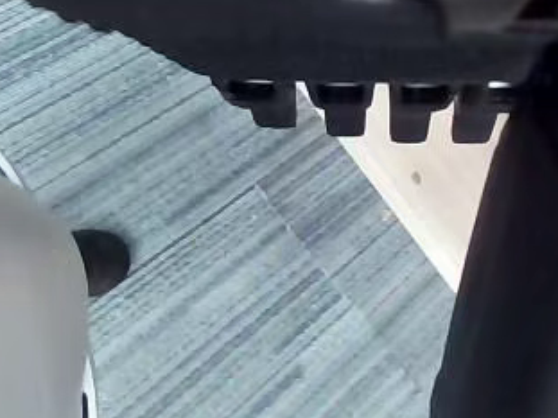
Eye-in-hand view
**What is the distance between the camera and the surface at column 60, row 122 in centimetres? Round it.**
about 60 centimeters

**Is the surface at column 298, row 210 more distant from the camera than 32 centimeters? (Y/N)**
Y

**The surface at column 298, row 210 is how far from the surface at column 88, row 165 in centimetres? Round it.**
about 22 centimeters

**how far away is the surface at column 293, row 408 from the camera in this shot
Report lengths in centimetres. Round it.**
about 60 centimeters

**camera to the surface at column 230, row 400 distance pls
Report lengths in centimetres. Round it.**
about 59 centimeters

